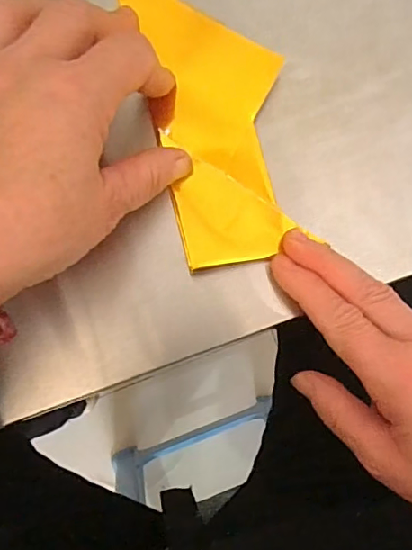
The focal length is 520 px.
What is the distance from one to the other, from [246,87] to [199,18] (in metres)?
0.04

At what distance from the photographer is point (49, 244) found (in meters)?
0.20

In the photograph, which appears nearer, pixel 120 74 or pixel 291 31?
pixel 120 74

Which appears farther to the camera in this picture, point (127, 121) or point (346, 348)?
point (127, 121)

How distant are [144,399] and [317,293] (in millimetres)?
802

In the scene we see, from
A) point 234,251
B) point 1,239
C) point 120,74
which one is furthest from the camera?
point 234,251

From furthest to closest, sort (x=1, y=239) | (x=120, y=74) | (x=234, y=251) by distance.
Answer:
(x=234, y=251)
(x=120, y=74)
(x=1, y=239)

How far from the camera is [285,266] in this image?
10.16 inches

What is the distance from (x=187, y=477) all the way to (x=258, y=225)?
80.3cm

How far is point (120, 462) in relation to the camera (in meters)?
0.93

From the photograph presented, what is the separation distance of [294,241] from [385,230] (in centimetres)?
5.2

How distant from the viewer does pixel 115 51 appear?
0.23 m

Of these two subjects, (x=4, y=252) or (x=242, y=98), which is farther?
(x=242, y=98)

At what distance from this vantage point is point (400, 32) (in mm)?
289

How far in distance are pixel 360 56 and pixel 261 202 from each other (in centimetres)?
9.5

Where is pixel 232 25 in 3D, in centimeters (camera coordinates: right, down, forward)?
(1.5, -12.8, 28.5)

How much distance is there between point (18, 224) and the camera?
0.19 m

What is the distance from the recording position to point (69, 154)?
0.20m

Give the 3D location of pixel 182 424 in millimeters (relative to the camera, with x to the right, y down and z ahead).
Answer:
(-47, 294, 991)

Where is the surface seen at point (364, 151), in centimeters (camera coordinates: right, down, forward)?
(8.5, -6.5, 27.8)

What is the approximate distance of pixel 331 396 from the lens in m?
0.25

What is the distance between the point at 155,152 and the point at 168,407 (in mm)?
810

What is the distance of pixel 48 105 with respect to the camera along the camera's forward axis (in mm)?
202
